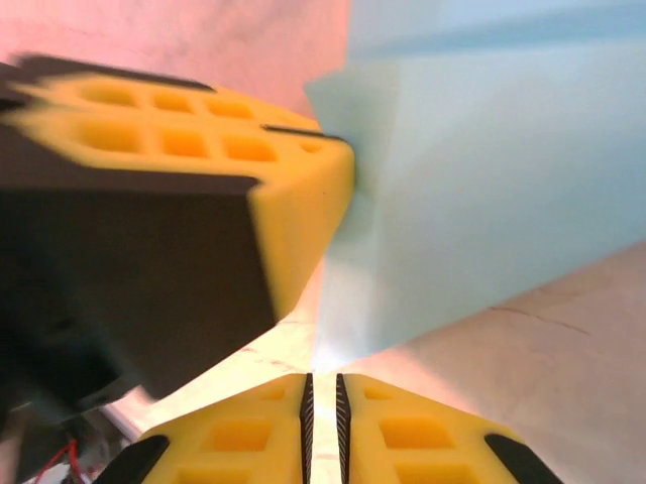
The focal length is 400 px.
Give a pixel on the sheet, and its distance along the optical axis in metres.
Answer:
(485, 182), 0.081 metres

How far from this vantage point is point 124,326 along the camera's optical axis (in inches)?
2.66

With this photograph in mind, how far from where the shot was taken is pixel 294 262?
0.258 feet

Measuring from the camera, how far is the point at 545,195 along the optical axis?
0.074 meters

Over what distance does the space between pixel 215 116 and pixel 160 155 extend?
0.98 inches

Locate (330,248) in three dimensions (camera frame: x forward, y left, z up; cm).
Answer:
(11.3, -0.3, -0.1)

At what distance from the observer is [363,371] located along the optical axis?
0.376 feet

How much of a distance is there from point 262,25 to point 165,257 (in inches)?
3.18

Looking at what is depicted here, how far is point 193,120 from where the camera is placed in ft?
0.254

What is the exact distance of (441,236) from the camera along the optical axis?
0.090m

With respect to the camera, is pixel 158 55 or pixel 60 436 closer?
pixel 158 55

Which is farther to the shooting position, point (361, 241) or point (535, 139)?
point (361, 241)

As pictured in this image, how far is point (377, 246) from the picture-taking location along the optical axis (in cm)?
10.2

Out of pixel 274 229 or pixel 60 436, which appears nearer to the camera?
pixel 274 229

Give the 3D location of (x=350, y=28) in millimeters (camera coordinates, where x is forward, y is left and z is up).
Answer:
(94, -8, 51)

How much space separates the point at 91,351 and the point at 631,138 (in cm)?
10.5

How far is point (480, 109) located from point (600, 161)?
0.076 feet

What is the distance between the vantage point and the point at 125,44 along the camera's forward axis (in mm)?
160
